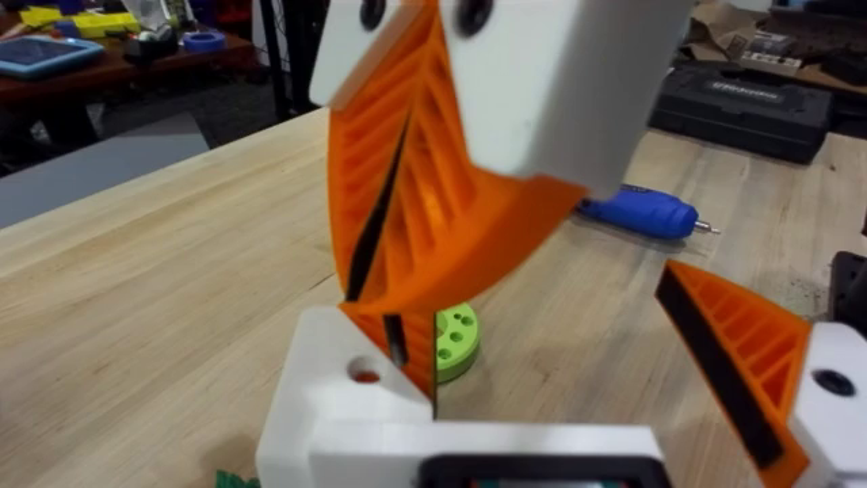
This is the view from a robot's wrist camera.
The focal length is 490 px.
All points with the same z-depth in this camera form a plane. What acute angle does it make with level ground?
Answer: About 54 deg.
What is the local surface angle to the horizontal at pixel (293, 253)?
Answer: About 0 deg.
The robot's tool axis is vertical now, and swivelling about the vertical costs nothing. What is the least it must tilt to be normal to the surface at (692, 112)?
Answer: About 75 deg.
